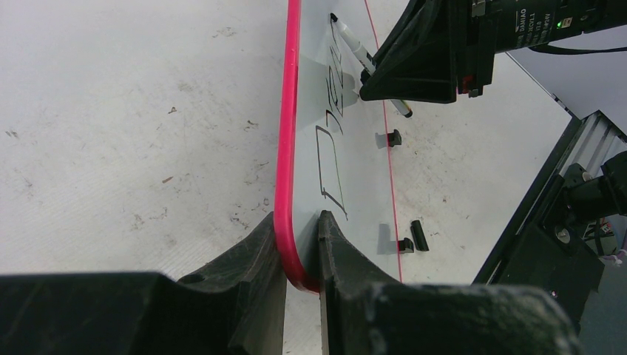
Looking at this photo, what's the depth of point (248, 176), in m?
0.384 metres.
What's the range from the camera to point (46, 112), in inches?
13.4 inches.
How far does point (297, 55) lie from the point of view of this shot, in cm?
14.8 centimetres.
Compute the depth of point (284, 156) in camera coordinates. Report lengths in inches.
4.9 inches.
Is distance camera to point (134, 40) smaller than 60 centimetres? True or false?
True.
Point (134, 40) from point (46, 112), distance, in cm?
14.0 centimetres.
